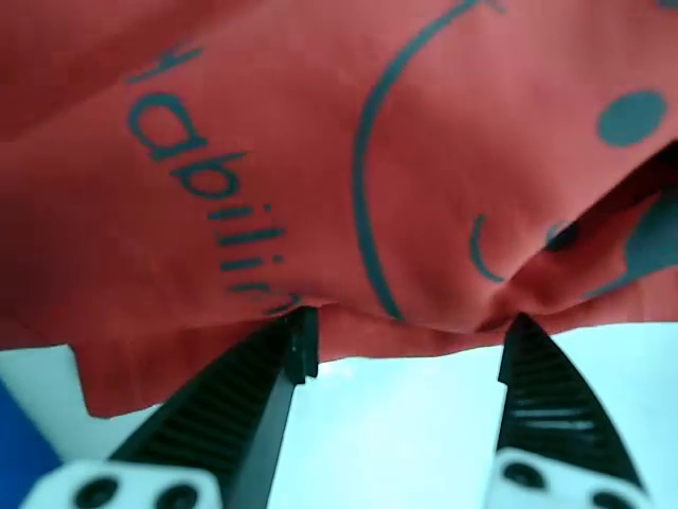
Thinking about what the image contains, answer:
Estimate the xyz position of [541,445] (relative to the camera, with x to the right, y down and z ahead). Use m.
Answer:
(0.035, 0.032, 0.082)

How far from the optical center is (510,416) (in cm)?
8.9

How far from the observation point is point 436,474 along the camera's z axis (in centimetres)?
17.7

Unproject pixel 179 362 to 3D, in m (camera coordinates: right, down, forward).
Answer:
(-0.049, 0.032, 0.147)

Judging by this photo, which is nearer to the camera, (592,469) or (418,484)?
(592,469)

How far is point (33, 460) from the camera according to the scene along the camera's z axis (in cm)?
16.3

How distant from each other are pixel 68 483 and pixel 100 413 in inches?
3.25

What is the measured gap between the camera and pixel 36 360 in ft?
0.506

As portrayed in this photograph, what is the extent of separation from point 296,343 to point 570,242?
0.267ft

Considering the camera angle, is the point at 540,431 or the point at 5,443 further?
the point at 5,443

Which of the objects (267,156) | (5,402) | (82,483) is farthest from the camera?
(5,402)

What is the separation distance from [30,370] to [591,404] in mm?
162

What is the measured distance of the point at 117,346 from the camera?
0.144 metres

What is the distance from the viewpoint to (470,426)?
16.8cm

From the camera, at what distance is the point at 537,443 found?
0.083 metres

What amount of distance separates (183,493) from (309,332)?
5.5cm

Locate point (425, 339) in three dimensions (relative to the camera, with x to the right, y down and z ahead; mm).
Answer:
(26, 26, 146)

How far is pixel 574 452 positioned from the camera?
0.264ft

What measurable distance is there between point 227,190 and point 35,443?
0.394 ft

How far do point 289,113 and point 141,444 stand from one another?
7.3 centimetres

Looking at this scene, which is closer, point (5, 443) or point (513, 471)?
point (513, 471)

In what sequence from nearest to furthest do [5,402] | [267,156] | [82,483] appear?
[82,483] → [267,156] → [5,402]

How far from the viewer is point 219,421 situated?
0.296 feet
